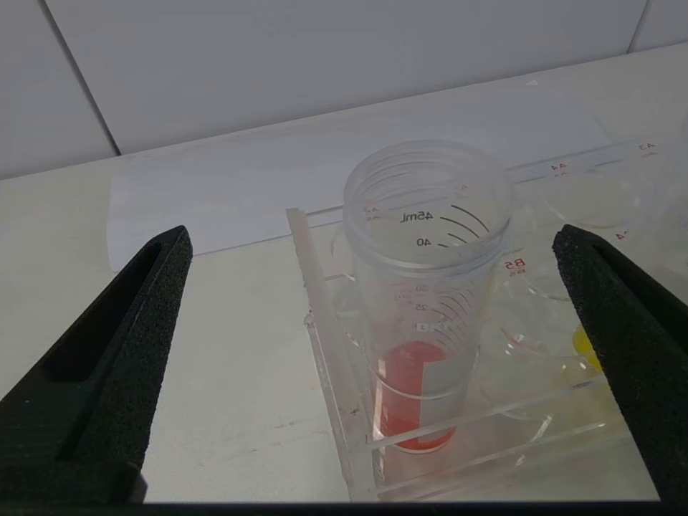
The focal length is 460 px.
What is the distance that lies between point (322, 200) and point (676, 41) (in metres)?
0.338

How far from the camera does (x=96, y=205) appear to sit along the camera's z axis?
0.284 m

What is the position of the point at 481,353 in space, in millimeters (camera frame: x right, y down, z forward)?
(59, 41, 200)

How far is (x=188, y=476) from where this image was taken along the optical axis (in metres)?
0.176

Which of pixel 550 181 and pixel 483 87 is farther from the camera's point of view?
pixel 483 87

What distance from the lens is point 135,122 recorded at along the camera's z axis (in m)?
0.308

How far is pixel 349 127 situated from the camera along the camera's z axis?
0.318 m

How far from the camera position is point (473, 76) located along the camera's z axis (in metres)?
0.351

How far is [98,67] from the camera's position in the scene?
27.8cm

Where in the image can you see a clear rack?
(327, 337)

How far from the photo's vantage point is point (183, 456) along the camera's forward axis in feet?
0.593

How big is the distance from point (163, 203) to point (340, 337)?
5.60 inches

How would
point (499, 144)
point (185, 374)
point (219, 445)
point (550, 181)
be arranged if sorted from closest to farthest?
point (219, 445) → point (185, 374) → point (550, 181) → point (499, 144)

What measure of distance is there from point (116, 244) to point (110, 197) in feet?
0.162

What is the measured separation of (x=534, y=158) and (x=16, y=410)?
28.7 centimetres

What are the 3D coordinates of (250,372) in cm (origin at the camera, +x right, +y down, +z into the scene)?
(-4.1, 5.0, 20.3)

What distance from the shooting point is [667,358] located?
78mm
